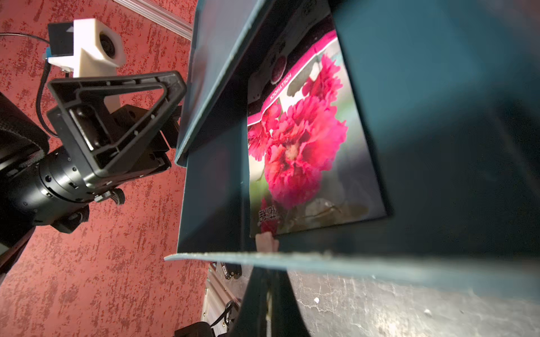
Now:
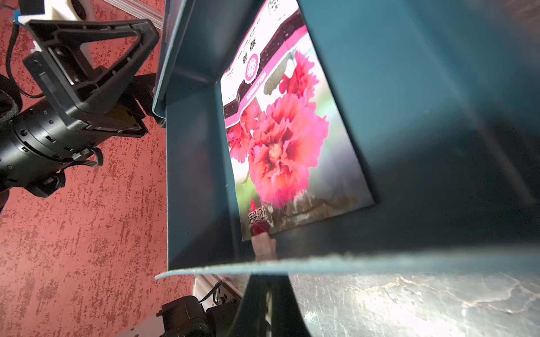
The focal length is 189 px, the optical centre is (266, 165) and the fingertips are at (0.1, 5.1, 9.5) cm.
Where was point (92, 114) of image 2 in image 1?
[111, 177]
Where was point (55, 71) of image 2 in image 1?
[75, 135]
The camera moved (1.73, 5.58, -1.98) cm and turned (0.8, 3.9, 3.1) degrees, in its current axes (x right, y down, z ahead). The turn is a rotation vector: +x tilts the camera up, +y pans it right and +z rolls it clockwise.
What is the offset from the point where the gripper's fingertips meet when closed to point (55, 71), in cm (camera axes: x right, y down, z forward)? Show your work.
Same point in image 1: (75, 135)
Lens distortion: small
Without the rotation = (75, 135) rotated by (-0.8, -3.9, -3.1) degrees = (46, 147)
Parallax in y = 147 - 71 = 76 px
Pixels from centre = 147 - 165 = -18 px
Depth = (focal length × move down - pixels from centre × move ahead) / parallax = (189 × 5.58 - (-18) × (-1.98)) / 76 = (1054.62 - 35.64) / 76 = 1018.98 / 76 = 13.4 cm
Right of the camera ≈ -15.0 cm
Down from the camera ≈ -6.2 cm
From the fingertips = (right, down, depth) - fingertips = (-15.0, -6.2, 13.4) - (0.1, 5.1, 9.5) = (-15.1, -11.3, 3.9) cm
Would closing now pinch that exact spot? no
